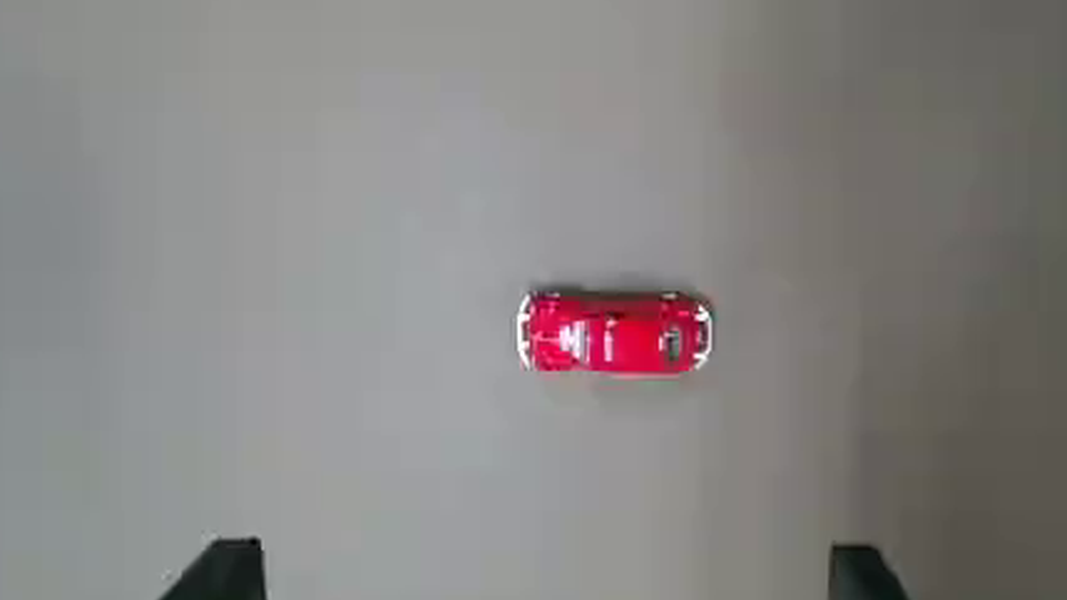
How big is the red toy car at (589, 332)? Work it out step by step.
Physical size ~ 11.8 cm
Endpoints: (515, 331), (712, 335)
Size in pixels = sqrt((712 - 515)**2 + (335 - 331)**2) = 197 px
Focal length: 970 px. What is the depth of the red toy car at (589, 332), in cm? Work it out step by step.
Distance from the camera = focal length * physical size / size in pixels = 970 * 11.8 / 197 = 58.1 cm
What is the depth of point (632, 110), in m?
0.577
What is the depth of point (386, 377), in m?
0.613
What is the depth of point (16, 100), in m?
0.592
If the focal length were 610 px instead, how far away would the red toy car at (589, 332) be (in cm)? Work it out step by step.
Distance from the camera = focal length * physical size / size in pixels = 610 * 11.8 / 197 = 36.5 cm
